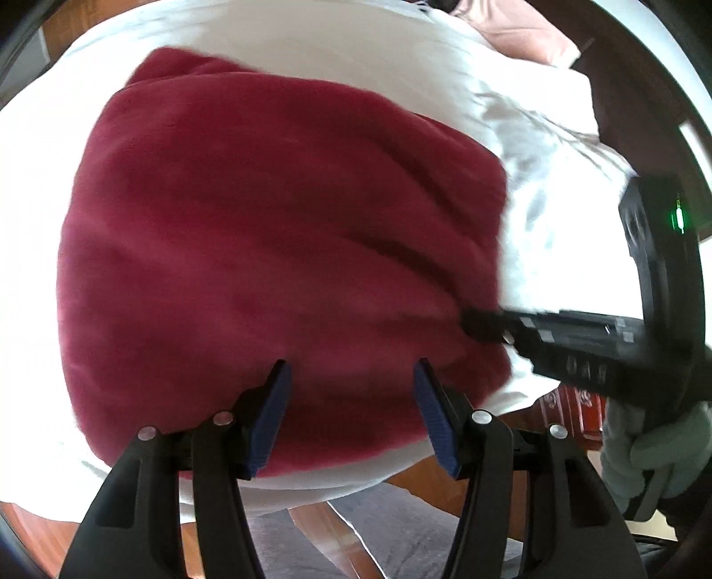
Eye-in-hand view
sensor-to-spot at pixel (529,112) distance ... 0.39 m
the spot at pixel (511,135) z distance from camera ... 0.32 m
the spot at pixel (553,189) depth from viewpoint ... 0.32 m
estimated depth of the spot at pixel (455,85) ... 0.31 m
